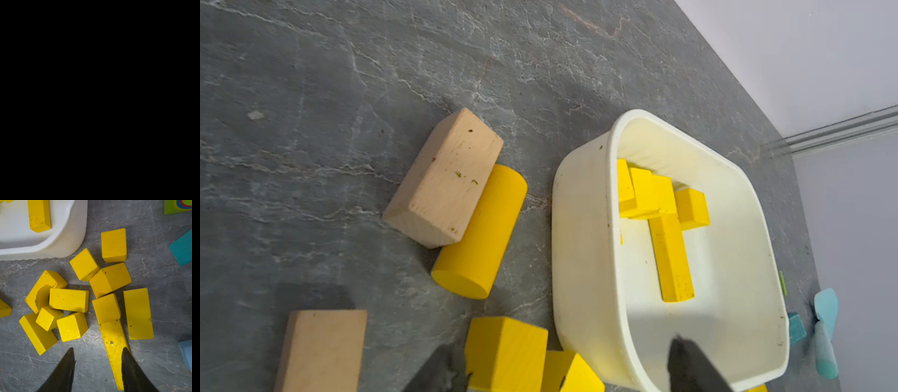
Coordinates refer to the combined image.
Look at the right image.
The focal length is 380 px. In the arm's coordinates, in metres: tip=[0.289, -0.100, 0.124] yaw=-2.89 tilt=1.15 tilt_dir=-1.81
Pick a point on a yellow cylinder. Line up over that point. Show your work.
Yellow cylinder: at (480, 231)
Going straight down, the gripper lands at: (371, 361)
Offset right in the image ≈ 0.030 m
Offset up in the image ≈ 0.052 m
Image right, in the arm's axes = (cos(yaw), sin(yaw)) = (cos(-2.89), sin(-2.89)) = (-0.969, -0.249)
Image up, in the arm's axes = (-sin(yaw), cos(yaw)) = (0.249, -0.969)
Move = offset right · image right + offset up · image up = 0.030 · (-0.969, -0.249) + 0.052 · (0.249, -0.969) = (-0.016, -0.058) m
Goal = tip + move = (0.289, -0.100) + (-0.016, -0.058) = (0.273, -0.158) m
Distance to move = √((-0.016)² + (-0.058)²) = 0.060 m
Lined up to begin with (within 0.02 m)? 0.060 ≥ 0.02, so no
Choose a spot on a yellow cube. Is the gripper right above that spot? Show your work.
Yellow cube: at (506, 355)
Going straight down, the gripper lands at: (371, 361)
Offset right in the image ≈ 0.049 m
Offset up in the image ≈ 0.002 m
Image right, in the arm's axes = (cos(yaw), sin(yaw)) = (cos(-2.89), sin(-2.89)) = (-0.969, -0.249)
Image up, in the arm's axes = (-sin(yaw), cos(yaw)) = (0.249, -0.969)
Move = offset right · image right + offset up · image up = 0.049 · (-0.969, -0.249) + 0.002 · (0.249, -0.969) = (-0.047, -0.014) m
Goal = tip + move = (0.289, -0.100) + (-0.047, -0.014) = (0.242, -0.114) m
Distance to move = √((-0.047)² + (-0.014)²) = 0.049 m
Lined up (within 0.02 m)? 0.049 ≥ 0.02, so no
